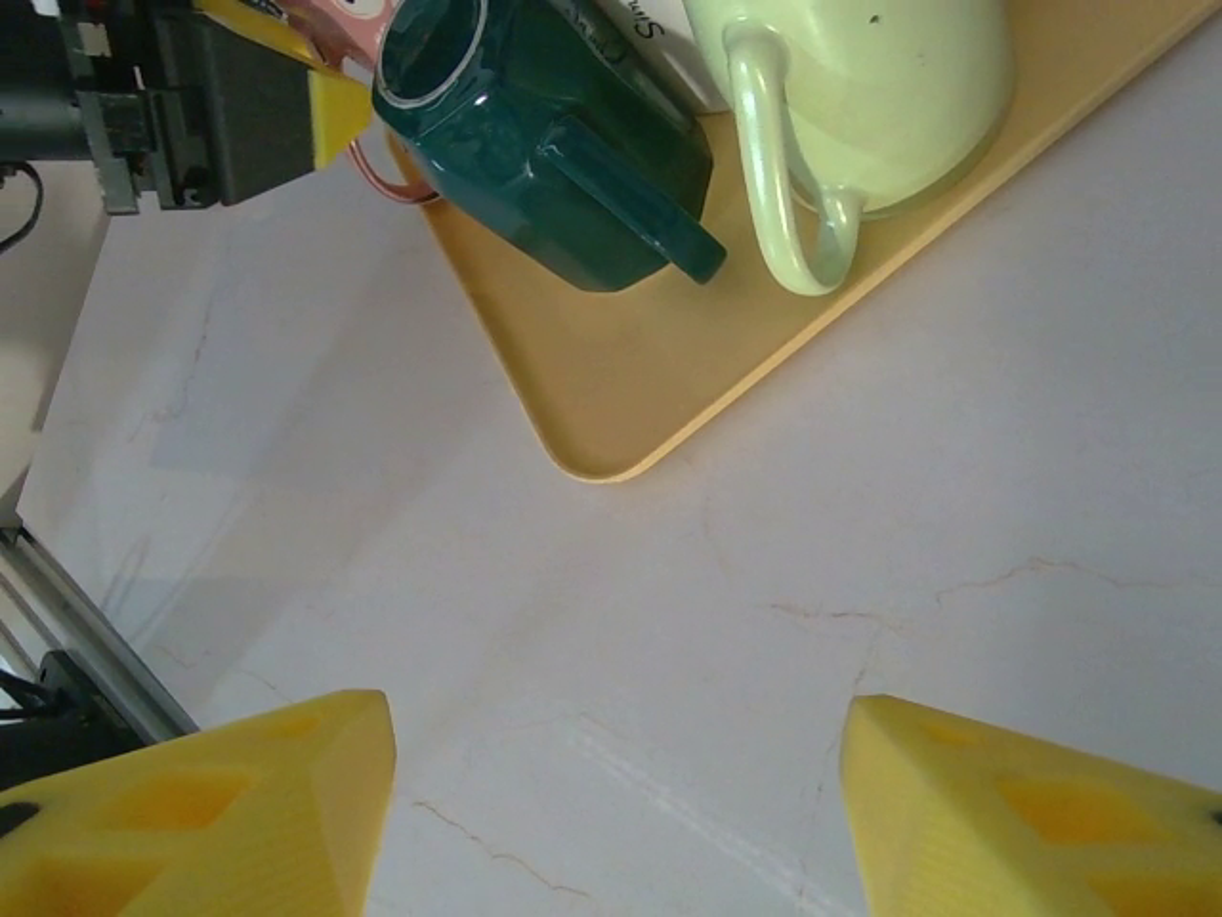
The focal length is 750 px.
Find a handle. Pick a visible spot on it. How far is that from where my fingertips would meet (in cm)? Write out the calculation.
Where the fingertips would meet: pixel (618, 726), depth ~ 9.4 cm
Handle: pixel (583, 157), depth ~ 23.2 cm
Forward = object depth - fingertip depth = 23.2 - 9.4 = 13.8 cm
Right of the fingertips ~ -0.9 cm
Down from the fingertips ~ -12.7 cm
Total distance = sqrt(forward**2 + right**2 + down**2) = sqrt(13.8**2 + (-0.9)**2 + (-12.7)**2) = 18.8 cm
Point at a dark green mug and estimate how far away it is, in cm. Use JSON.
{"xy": [531, 115], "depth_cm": 22.4}
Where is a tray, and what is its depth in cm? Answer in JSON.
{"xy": [621, 373], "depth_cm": 30.4}
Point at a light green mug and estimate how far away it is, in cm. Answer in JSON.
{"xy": [867, 104], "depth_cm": 20.0}
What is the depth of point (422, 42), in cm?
22.8
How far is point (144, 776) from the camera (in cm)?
6.9
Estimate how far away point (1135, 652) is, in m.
0.202
